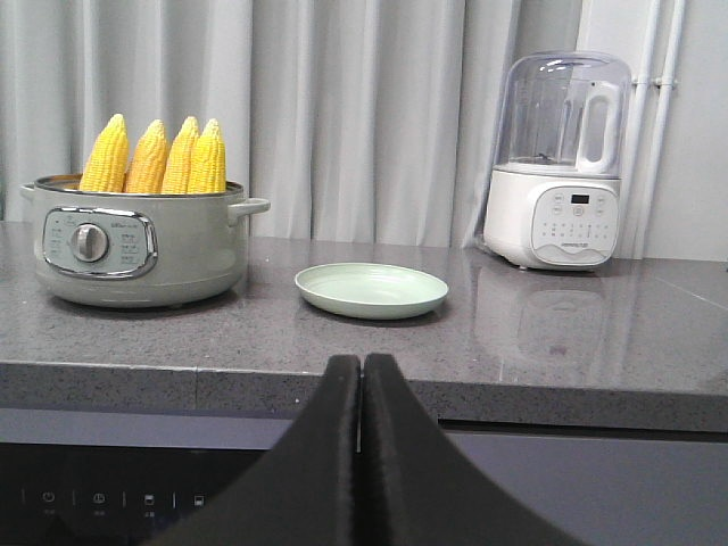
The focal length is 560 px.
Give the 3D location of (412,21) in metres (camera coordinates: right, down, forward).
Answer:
(0.089, -0.438, 1.058)

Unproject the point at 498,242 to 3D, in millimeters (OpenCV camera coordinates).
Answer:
(242, -22, 1016)

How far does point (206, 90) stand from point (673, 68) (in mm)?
890

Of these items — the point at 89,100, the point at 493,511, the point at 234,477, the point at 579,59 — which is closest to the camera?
the point at 493,511

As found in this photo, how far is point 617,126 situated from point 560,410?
591mm

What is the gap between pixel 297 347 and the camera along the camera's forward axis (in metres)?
0.572

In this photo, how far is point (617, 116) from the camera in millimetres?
934

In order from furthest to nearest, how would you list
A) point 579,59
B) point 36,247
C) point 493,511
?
point 579,59 > point 36,247 > point 493,511

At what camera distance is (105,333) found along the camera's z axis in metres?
0.575

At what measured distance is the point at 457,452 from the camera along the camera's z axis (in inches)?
3.18

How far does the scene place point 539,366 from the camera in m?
0.565

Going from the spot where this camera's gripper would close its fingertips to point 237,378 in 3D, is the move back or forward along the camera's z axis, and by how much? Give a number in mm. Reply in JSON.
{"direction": "forward", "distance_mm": 390}

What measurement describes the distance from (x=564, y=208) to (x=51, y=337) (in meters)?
0.748

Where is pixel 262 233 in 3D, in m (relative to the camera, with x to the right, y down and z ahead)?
(-0.205, -0.043, 1.132)

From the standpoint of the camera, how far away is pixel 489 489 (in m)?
0.071

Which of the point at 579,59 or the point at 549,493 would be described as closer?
the point at 549,493

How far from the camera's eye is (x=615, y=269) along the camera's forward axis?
3.443ft

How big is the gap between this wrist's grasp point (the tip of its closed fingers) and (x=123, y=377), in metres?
0.448

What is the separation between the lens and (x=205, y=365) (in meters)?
0.516

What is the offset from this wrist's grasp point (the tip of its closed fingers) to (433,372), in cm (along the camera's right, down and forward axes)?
(6.6, 8.1, 41.3)

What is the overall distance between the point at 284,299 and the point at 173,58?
0.590 meters

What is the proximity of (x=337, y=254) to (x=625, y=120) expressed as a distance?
53.8 centimetres

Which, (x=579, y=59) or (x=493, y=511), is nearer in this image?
(x=493, y=511)

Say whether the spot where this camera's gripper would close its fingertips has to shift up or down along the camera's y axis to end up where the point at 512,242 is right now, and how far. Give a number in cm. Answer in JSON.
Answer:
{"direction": "up", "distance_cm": 5.1}

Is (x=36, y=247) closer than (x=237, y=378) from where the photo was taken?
No

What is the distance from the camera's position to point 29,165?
1.081m

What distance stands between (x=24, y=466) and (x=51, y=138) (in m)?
0.740
